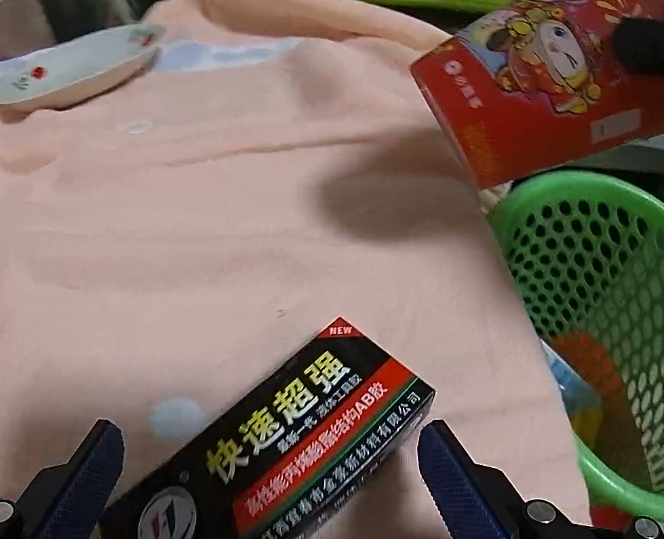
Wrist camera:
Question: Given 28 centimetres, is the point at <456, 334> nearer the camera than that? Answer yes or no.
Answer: yes

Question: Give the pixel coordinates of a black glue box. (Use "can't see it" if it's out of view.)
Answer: <268, 472>

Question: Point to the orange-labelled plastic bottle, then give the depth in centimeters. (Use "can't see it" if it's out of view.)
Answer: can't see it

